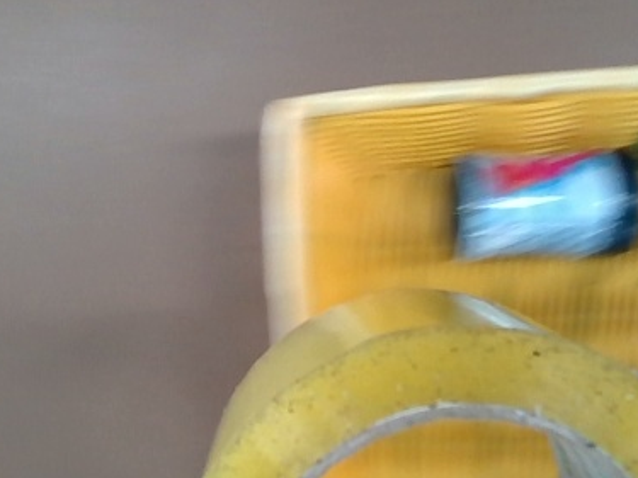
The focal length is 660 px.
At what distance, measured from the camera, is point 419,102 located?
0.267m

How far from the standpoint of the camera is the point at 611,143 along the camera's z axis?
12.10 inches

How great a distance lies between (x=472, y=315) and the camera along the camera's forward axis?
132 millimetres

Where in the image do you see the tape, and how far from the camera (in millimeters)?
(463, 461), 345 millimeters

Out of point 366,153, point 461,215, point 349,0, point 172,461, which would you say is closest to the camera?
point 461,215

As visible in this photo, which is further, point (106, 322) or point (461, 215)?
point (106, 322)

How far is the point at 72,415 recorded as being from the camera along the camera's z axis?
348 millimetres

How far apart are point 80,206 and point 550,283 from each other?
0.242 metres

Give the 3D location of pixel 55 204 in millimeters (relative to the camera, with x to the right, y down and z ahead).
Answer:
(-138, -18, 337)

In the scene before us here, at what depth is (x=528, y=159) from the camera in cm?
29.1

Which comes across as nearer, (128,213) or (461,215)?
(461,215)

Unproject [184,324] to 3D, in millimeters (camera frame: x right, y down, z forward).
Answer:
(-71, 45, 342)

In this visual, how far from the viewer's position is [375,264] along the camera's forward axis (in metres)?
0.332

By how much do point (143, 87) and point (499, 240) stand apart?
7.37 inches

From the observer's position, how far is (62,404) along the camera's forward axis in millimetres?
347

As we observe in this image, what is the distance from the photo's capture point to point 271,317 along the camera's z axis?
0.342 m

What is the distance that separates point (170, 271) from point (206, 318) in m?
0.031

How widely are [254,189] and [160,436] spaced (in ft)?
0.470
